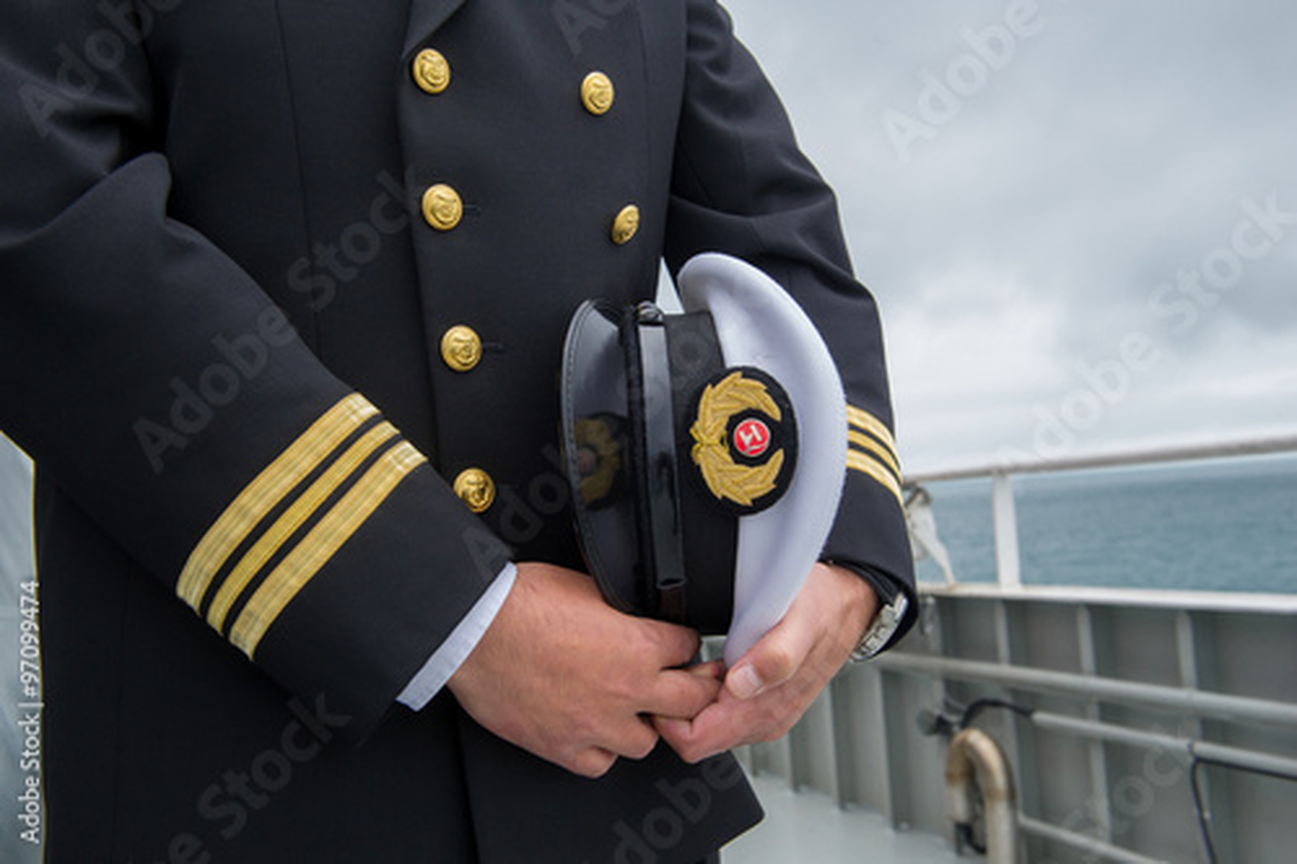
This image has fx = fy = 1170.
What's the length of the vector from the spot at (x=587, y=133) to the cap badge at (x=743, y=439)? -> 21.5 centimeters.
What's the length of the vector from the white shirt cuff at (x=457, y=642) to the white peaked cap at (x=818, y=434)? -> 20.5 centimeters.
What's the length of the vector from the spot at (x=315, y=491) to the wristwatch at (x=883, y=616)? -> 33.2 centimeters.
